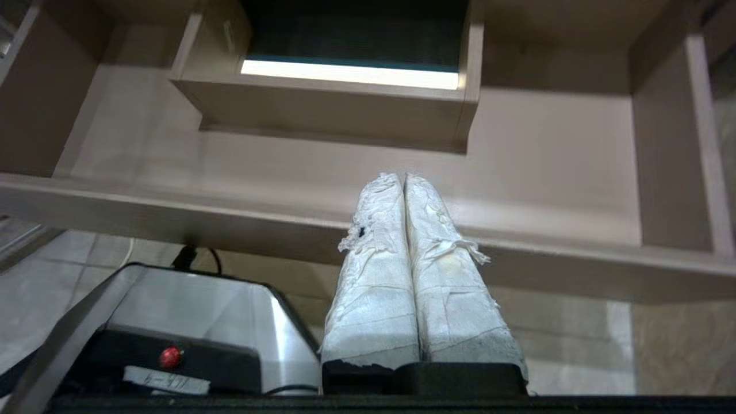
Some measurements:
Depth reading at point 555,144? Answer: 54.8 cm
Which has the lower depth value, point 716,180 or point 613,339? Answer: point 716,180
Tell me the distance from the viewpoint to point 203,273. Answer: 55.3 cm
